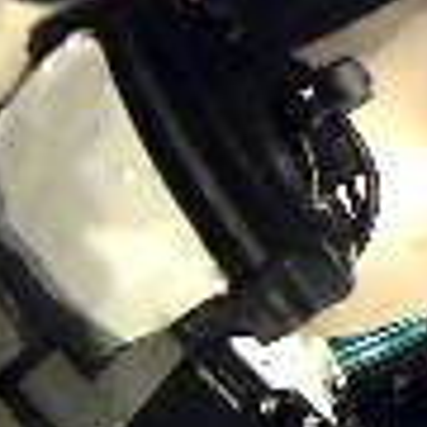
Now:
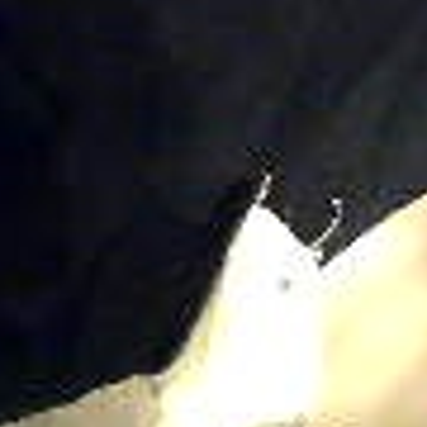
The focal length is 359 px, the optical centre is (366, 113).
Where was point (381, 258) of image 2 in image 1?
[393, 45]
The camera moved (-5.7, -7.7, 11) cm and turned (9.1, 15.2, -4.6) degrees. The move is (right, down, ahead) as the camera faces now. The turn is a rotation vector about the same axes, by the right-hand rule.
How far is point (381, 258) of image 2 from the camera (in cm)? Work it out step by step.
Same point in image 1: (393, 45)
Lens distortion: too large to triangulate
Estimated depth ≈ 16.1 cm
